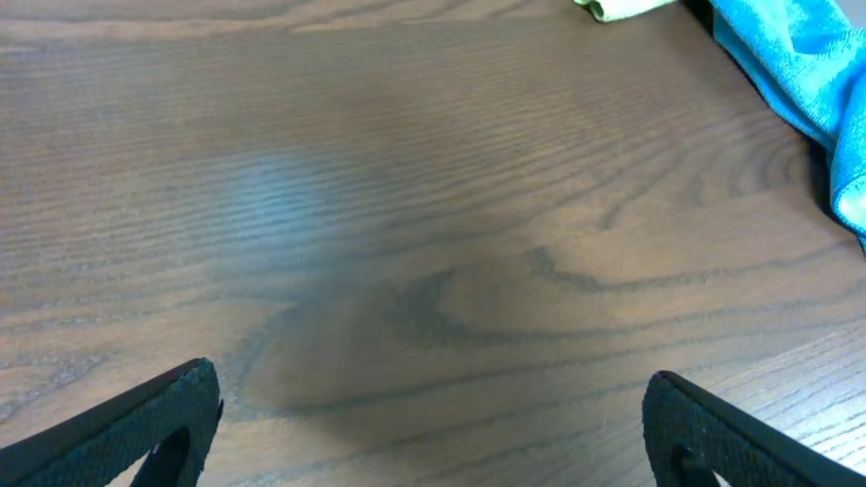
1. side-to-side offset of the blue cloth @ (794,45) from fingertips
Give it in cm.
Right: 27.3 centimeters.
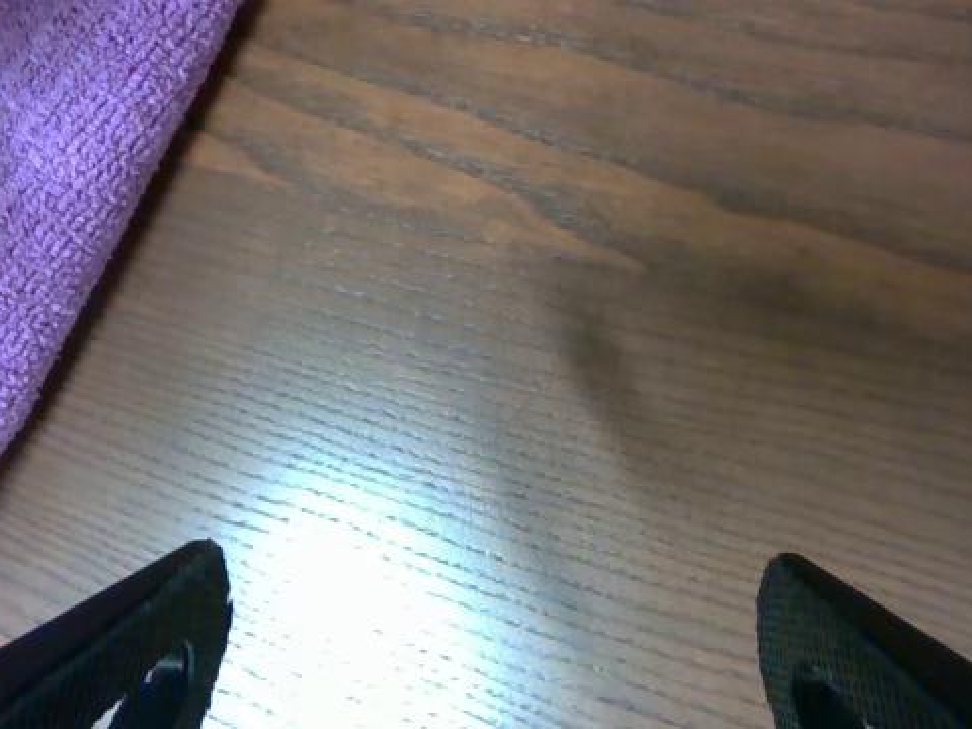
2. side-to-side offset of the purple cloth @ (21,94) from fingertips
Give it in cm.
Left: 13.5 centimeters.
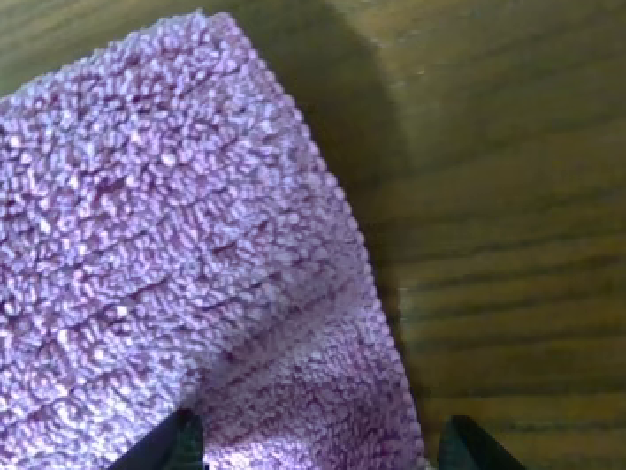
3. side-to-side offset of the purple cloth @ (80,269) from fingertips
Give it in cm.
Left: 4.0 centimeters.
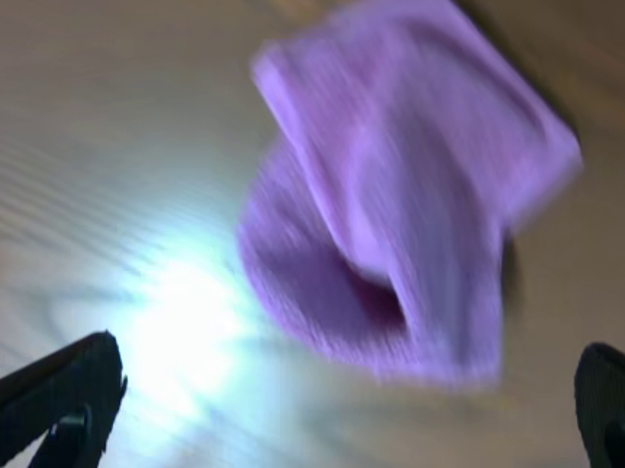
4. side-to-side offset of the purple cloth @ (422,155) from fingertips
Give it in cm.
Right: 3.9 centimeters.
